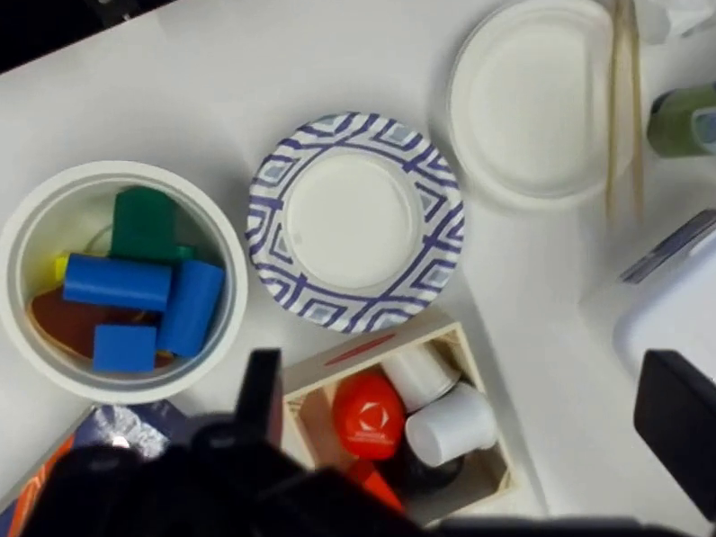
What would you say the width of the blue cube is (cm)? Return JSON. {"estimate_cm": 3.8}
Tell which is farther away: the white bowl or the plain white plate. Return JSON. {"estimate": "plain white plate"}
The wooden box at pixel [316, 373] to the plain white plate at pixel [532, 100], how far (cm)? Return JSON. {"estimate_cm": 25.5}
From the camera, how far is the blue cube (cm)? Return JSON. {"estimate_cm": 42.0}
